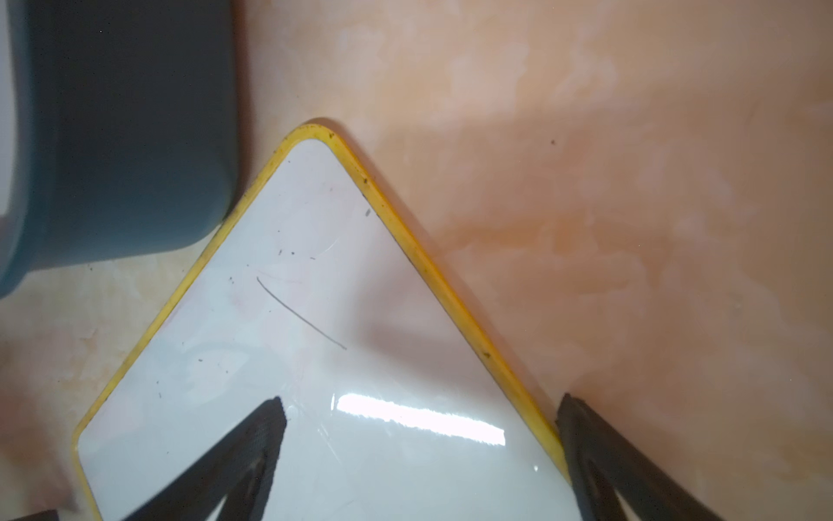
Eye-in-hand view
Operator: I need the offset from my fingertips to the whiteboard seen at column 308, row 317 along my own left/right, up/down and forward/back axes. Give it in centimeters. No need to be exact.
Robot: left 5, then up 0, then forward 5
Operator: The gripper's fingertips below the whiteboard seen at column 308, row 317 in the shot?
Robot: yes
